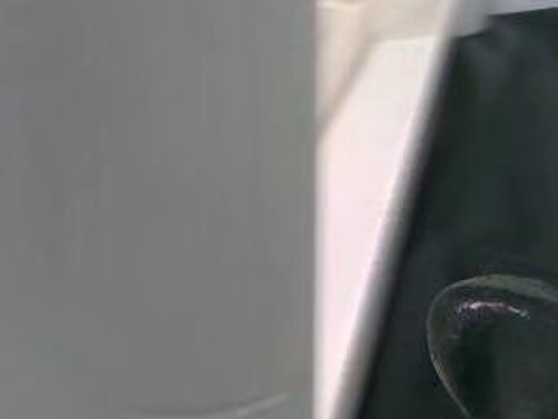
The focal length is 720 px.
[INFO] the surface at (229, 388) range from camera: 58 mm
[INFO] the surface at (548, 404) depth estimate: 77 mm
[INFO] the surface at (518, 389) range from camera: 82 mm
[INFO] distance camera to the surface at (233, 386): 58 mm
